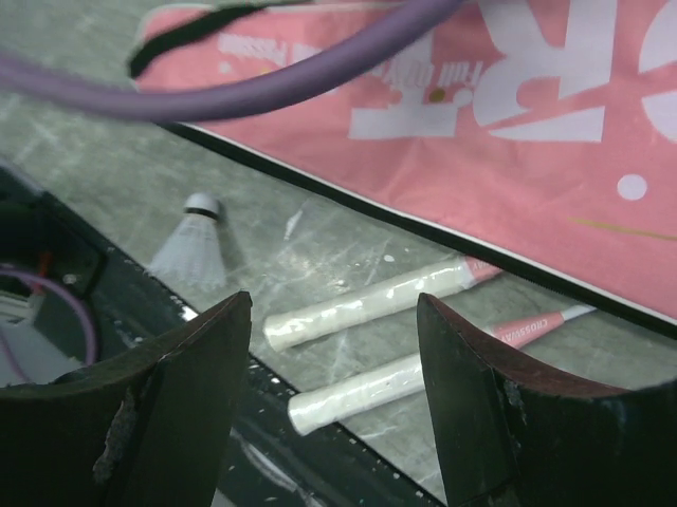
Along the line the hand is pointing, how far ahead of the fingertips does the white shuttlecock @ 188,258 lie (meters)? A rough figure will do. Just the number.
0.14
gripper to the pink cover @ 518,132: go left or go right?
right
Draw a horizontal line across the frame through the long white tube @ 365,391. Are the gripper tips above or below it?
Above
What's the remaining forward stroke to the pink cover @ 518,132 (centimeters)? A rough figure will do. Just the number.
15
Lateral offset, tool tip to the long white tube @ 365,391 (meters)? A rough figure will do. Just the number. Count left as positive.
-0.02
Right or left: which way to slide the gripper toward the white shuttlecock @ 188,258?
left
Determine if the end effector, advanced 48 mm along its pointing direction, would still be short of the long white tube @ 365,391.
No
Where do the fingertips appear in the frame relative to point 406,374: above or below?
Above
